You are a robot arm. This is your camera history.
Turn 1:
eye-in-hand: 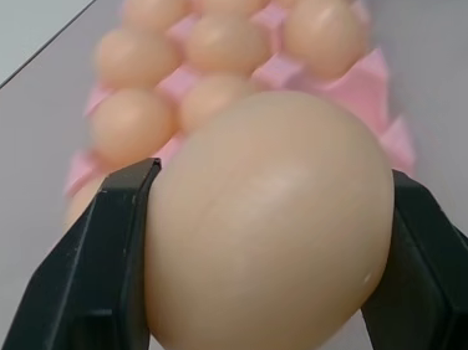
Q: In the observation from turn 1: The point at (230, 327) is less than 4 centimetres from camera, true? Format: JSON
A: {"estimate": false}
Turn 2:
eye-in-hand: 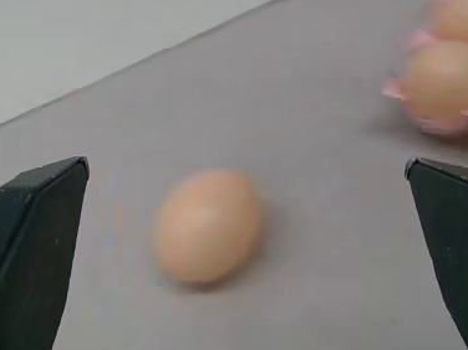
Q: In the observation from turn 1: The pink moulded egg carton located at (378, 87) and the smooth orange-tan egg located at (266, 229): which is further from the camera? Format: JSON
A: {"estimate": "pink moulded egg carton"}
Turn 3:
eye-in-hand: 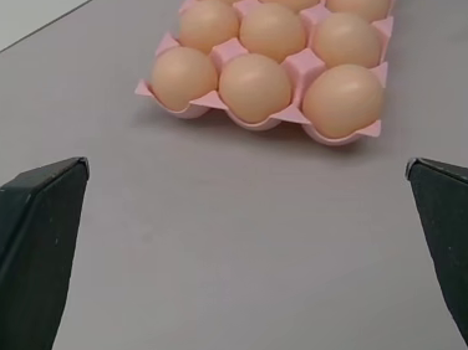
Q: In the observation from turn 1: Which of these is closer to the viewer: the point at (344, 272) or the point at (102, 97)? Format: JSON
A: {"estimate": "point at (344, 272)"}
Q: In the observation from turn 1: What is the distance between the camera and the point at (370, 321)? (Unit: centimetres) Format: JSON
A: {"estimate_cm": 8.3}
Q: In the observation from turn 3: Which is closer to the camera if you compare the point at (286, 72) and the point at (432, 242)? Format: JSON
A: {"estimate": "point at (432, 242)"}
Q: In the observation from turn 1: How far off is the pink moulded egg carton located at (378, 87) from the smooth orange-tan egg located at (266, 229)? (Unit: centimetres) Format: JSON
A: {"estimate_cm": 15.7}
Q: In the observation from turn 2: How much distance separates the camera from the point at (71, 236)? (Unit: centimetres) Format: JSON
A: {"estimate_cm": 9.2}
